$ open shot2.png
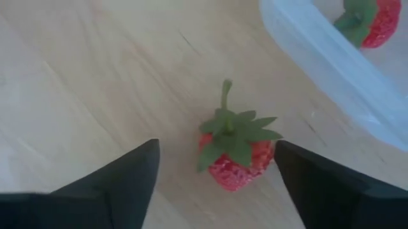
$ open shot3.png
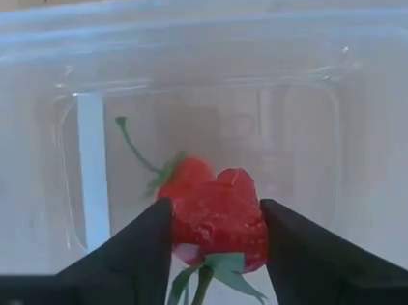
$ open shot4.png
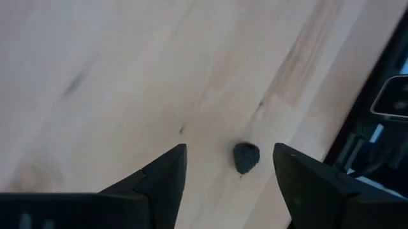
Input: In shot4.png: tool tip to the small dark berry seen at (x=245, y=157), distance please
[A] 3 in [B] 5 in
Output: A
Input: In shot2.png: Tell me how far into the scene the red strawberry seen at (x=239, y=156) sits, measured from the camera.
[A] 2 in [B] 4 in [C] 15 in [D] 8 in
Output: B
